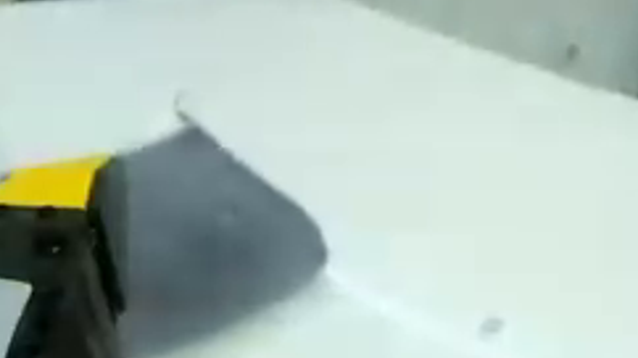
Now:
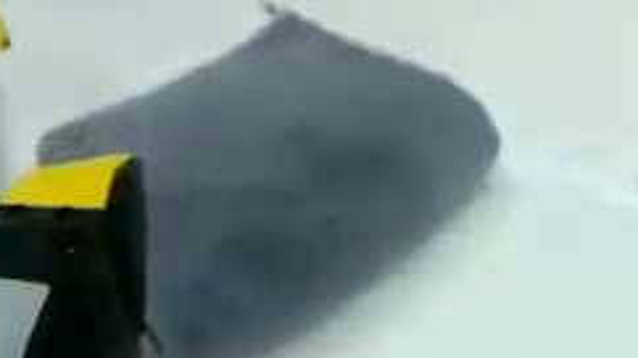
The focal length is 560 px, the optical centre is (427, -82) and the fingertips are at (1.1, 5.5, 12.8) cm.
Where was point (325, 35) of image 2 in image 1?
[219, 150]
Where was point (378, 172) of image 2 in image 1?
[235, 261]
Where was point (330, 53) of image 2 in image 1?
[220, 165]
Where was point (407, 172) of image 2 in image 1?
[259, 265]
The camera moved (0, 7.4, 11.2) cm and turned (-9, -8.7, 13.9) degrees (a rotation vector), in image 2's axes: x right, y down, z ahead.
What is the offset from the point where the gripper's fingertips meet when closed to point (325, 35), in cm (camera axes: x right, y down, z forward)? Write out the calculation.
In image 1: (219, 150)
Lens distortion: too large to triangulate
Estimated depth ≈ 31.0 cm
Right of the camera ≈ -5.8 cm
Down from the camera ≈ 6.6 cm
From the fingertips = (right, down, depth) - fingertips = (-5.8, 6.6, 31.0) - (1.1, 5.5, 12.8) = (-6.9, 1.1, 18.2) cm
Between the fingers? no
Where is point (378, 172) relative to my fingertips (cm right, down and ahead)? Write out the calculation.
In image 1: (235, 261)
Lens distortion: too large to triangulate
Estimated depth ≈ 20.8 cm
Right of the camera ≈ -2.0 cm
Down from the camera ≈ 10.2 cm
From the fingertips = (right, down, depth) - fingertips = (-2.0, 10.2, 20.8) - (1.1, 5.5, 12.8) = (-3.1, 4.7, 8.0) cm
Between the fingers? no
